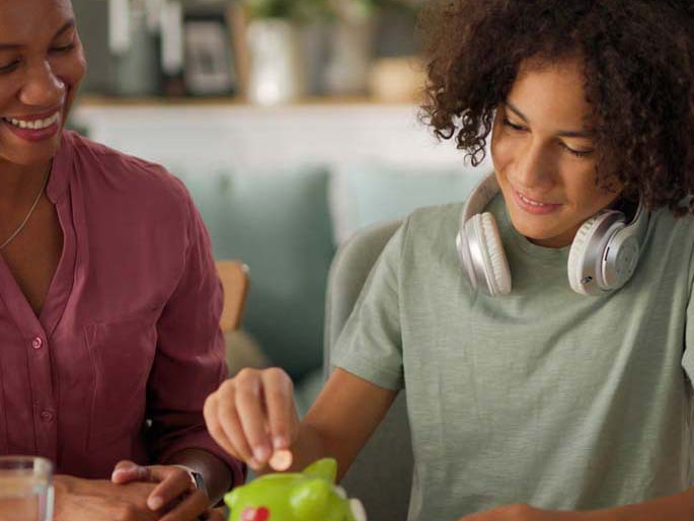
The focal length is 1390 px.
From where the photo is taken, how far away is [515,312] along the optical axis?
1.42 metres

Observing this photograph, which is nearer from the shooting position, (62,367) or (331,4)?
(62,367)

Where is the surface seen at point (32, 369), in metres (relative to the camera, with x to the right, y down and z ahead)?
(-0.31, 0.11, 1.36)

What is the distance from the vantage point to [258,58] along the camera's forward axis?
17.7 ft

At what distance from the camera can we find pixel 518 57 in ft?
4.35

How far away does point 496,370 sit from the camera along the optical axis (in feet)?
4.68

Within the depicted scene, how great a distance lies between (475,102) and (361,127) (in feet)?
13.1

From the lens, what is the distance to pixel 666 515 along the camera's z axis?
3.64ft

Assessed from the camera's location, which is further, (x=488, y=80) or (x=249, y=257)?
(x=249, y=257)

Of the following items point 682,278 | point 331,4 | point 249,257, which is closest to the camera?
point 682,278

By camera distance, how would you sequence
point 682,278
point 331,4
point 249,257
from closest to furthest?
1. point 682,278
2. point 249,257
3. point 331,4

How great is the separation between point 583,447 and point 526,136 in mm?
321

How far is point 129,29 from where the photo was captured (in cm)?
532

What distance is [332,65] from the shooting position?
551cm

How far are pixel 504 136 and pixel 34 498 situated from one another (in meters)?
0.61

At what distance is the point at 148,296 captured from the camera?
1.42 m

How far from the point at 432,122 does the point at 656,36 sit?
0.93 ft

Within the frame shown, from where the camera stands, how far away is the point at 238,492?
1.02m

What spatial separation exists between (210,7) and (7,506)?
4.82 metres

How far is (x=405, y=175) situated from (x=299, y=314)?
19.5 inches

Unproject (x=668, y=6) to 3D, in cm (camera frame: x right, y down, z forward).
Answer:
(30, -24, 130)

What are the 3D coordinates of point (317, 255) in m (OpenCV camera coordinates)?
(-0.08, -0.01, 3.56)

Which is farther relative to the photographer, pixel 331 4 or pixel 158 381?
pixel 331 4
